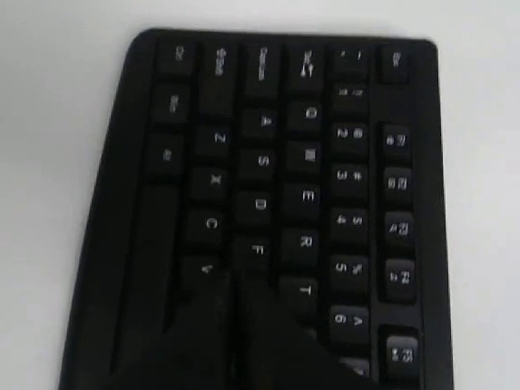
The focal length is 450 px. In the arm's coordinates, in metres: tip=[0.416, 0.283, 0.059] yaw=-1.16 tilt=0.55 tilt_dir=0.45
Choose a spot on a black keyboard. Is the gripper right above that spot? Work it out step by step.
Black keyboard: pixel (279, 156)
Where the gripper would land: (233, 310)
Error right in the picture: about 0.018 m
Error up in the picture: about 0.064 m
Picture right, in the arm's axes = (cos(yaw), sin(yaw)) = (cos(-1.16), sin(-1.16)) = (0.399, -0.917)
Picture up, in the arm's axes = (-sin(yaw), cos(yaw)) = (0.917, 0.399)
Move = error right * picture right + error up * picture up = 0.018 * (0.399, -0.917) + 0.064 * (0.917, 0.399) = (0.066, 0.009) m
Target = tip + move = (0.416, 0.283) + (0.066, 0.009) = (0.482, 0.292) m
Distance to move = sqrt(0.066^2 + 0.009^2) = 0.067 m
Lined up (within 0.02 m)? 0.067 >= 0.02, so no
